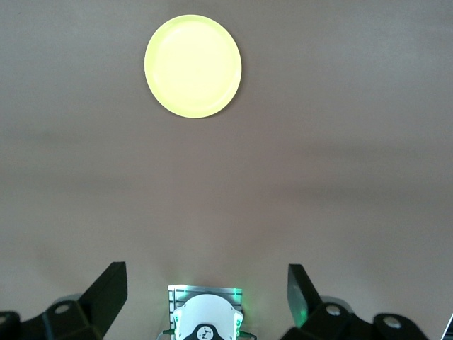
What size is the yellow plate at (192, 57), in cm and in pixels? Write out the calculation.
Physical span ≈ 18.8 cm
Edge pixels: (192, 15), (192, 117)
Span in the image = 117 - 15 = 102 px
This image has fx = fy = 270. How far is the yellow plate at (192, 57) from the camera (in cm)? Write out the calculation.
Distance from the camera = focal length × physical span / span in the image = 270 × 18.8 / 102 = 49.8 cm
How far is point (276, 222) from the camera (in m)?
0.65
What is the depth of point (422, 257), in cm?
67.2
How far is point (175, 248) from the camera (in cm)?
67.6
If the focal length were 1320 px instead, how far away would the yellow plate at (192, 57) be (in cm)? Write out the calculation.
Distance from the camera = focal length × physical span / span in the image = 1320 × 18.8 / 102 = 243.3 cm
